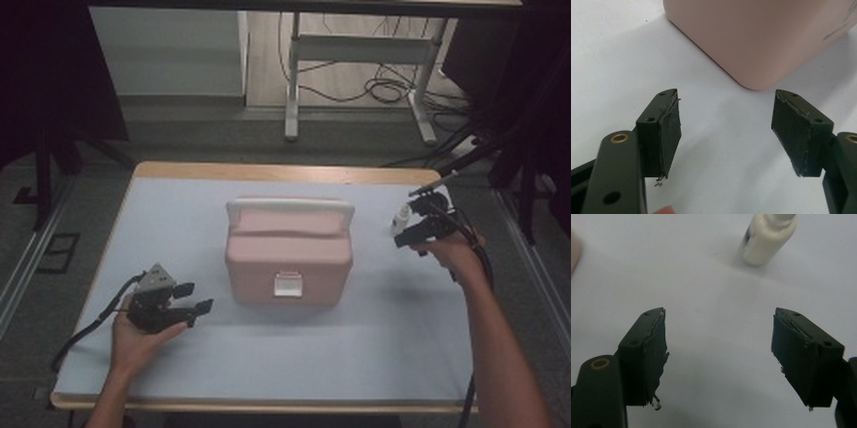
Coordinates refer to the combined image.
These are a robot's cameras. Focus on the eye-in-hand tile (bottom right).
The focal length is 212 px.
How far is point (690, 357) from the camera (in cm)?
18.0
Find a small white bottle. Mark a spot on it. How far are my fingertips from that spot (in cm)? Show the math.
Where the fingertips would meet: at (717, 323), depth ≈ 11.2 cm
Small white bottle: at (768, 233), depth ≈ 14.0 cm
Forward = object depth − fingertip depth = 14.0 − 11.2 = 2.8 cm
Right of the fingertips ≈ 3.6 cm
Down from the fingertips ≈ -5.8 cm
Straight-line distance = √(forward² + right² + down²) = √(2.8² + 3.6² + (-5.8)²) = 7.4 cm
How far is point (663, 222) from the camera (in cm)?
19.7
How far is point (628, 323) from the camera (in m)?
0.18
